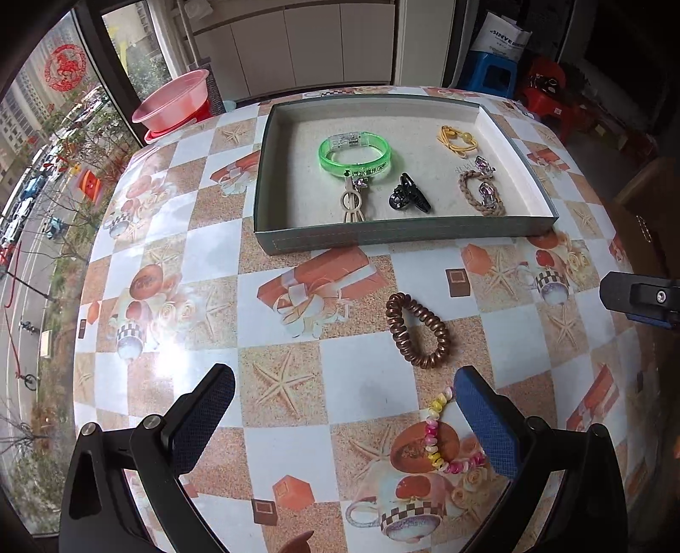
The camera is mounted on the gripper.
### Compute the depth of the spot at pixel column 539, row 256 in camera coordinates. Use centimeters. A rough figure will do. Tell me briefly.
The depth is 22 cm.

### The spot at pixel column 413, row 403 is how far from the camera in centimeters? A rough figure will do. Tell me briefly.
Depth: 18 cm.

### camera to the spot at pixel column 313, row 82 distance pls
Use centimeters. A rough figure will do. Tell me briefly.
121 cm.

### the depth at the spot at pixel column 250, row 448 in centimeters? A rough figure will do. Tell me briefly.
That's 17 cm.

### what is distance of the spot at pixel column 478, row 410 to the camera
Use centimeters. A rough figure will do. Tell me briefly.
Approximately 8 cm.

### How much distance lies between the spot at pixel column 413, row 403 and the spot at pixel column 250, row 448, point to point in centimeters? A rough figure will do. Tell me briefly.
About 13 cm apart.

